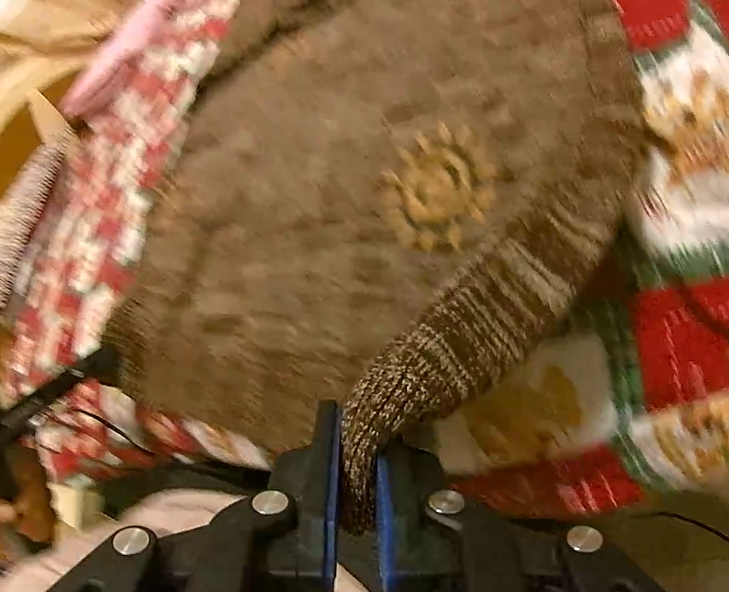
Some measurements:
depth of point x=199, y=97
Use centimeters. 43.3 cm.
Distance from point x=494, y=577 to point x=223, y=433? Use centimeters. Estimated: 22.6 cm.
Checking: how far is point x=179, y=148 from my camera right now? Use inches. It's roughly 16.0 in from the lens.
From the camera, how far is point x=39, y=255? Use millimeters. It's about 989 mm away.
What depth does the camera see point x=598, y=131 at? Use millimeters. Roughly 133 mm from the viewpoint.
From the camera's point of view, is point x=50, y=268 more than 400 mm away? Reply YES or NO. YES
